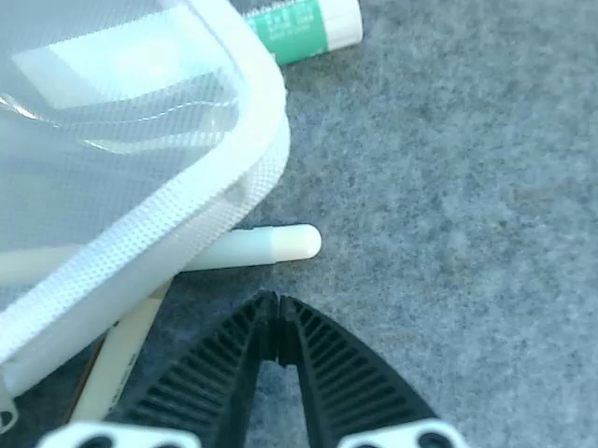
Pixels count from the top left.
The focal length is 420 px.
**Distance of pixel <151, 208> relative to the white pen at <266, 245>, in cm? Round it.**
4 cm

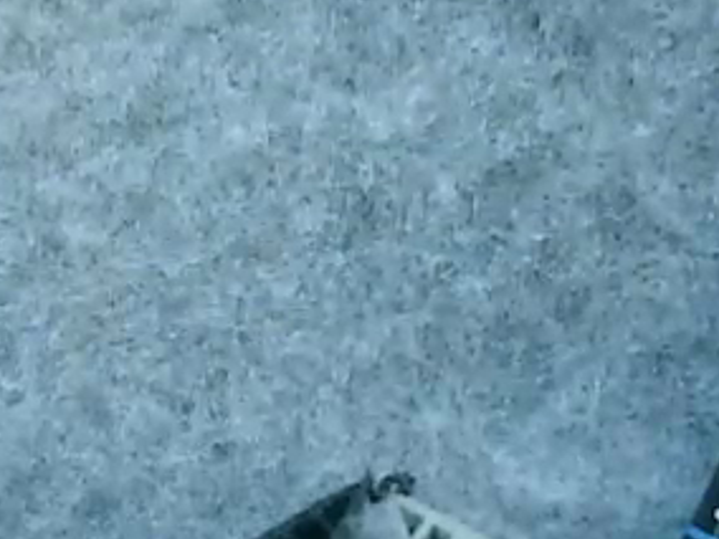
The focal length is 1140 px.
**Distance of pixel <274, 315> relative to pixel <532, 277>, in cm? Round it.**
3 cm

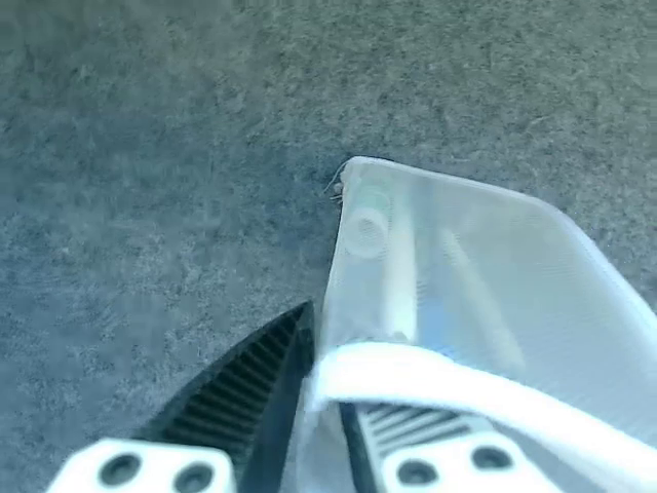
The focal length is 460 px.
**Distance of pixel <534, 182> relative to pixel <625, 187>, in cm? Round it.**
5 cm

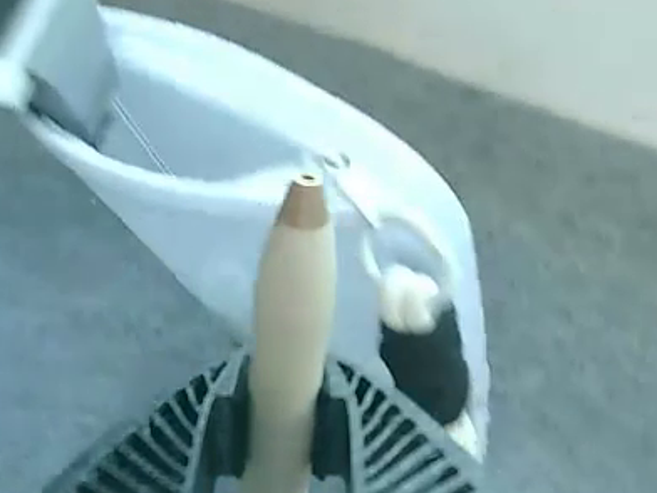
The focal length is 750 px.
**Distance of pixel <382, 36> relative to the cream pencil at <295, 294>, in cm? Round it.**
49 cm

